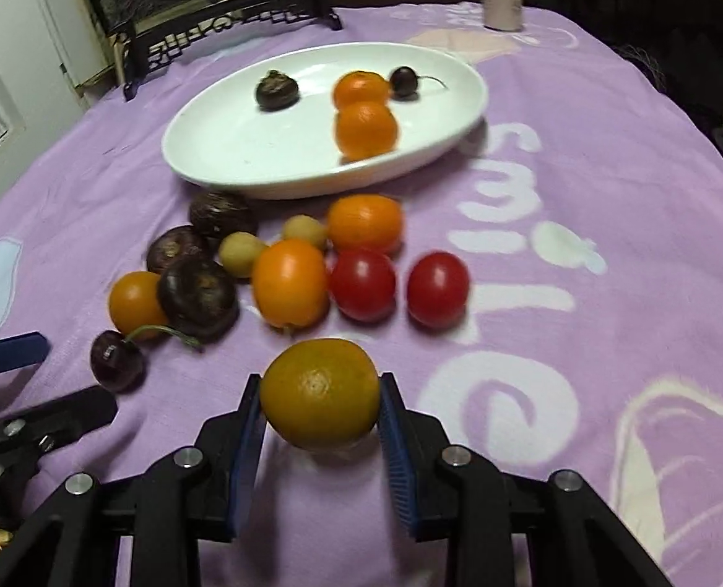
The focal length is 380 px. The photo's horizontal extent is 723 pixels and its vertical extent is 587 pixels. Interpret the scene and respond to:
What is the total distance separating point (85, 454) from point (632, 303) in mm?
273

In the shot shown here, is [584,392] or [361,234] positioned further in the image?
[361,234]

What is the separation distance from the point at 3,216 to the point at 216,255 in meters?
0.40

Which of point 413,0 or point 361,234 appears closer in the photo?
point 361,234

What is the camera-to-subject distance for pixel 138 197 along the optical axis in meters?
0.27

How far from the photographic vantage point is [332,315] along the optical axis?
0.18 m

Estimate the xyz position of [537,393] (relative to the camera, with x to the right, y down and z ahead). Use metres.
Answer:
(0.072, 0.040, 0.138)

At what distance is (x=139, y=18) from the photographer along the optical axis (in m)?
1.10

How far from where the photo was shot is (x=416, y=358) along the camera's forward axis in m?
0.16

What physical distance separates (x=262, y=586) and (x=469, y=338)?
0.424 feet

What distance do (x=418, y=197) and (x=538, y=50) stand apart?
1.154ft

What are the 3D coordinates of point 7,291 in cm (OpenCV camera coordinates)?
(-29.4, 0.0, 21.5)

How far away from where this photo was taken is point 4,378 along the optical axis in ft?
0.53

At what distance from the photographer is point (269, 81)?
297 millimetres

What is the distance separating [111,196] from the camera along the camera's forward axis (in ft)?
0.90

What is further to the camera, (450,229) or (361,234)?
(450,229)

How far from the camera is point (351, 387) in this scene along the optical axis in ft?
0.34

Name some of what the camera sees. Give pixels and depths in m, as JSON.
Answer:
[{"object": "dark round fruit", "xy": [277, 91], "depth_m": 0.296}, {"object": "cherry", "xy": [404, 80], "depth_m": 0.271}, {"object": "white oval plate", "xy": [218, 157], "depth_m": 0.271}, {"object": "small pale jar", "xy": [501, 2], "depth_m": 0.414}]
